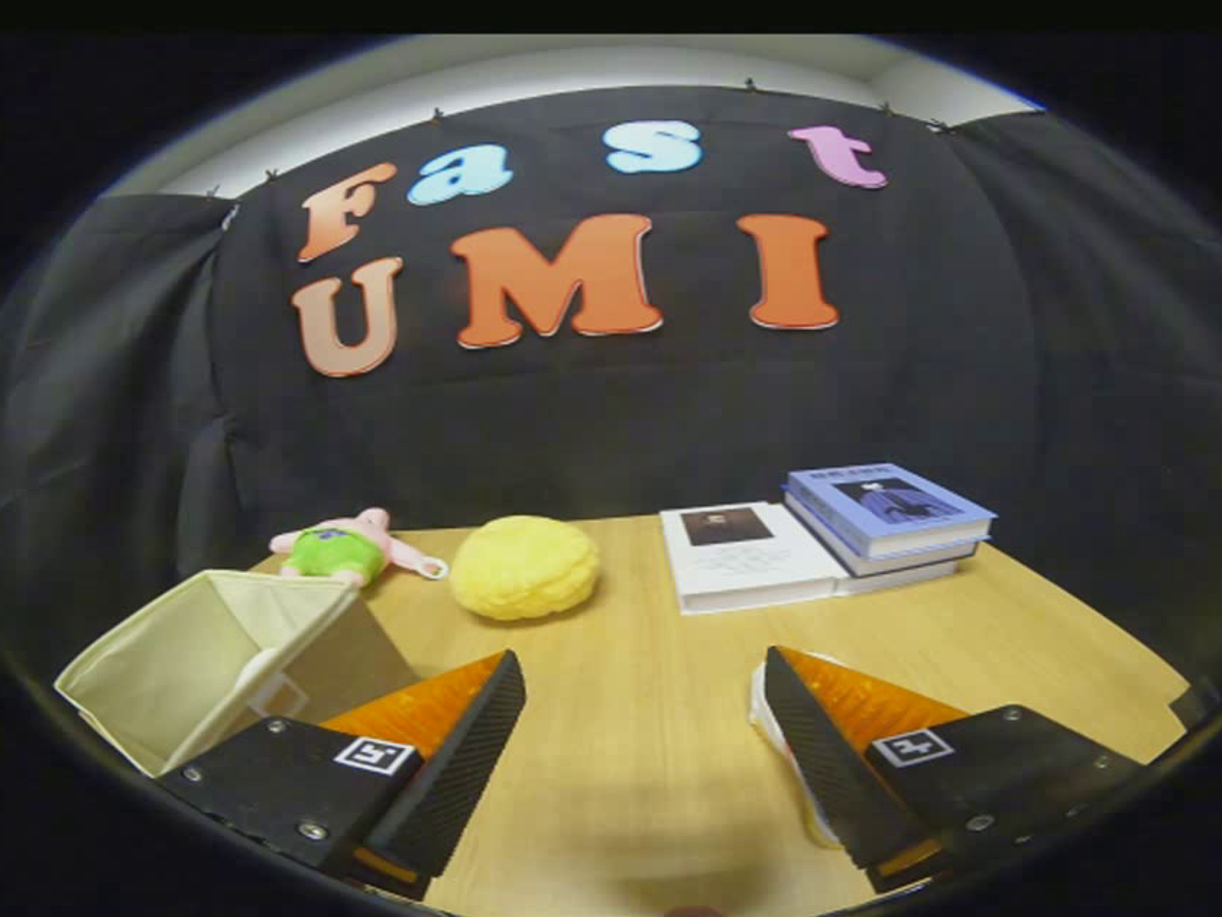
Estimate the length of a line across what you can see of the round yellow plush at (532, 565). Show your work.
Actual span ≈ 14.9 cm
Edge pixels: (449, 572), (598, 561)
Apparent span = √((598 - 449)² + (572 - 561)²) = 149 px
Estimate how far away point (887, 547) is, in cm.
41.7
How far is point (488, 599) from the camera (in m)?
0.422
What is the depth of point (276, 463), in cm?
85.6
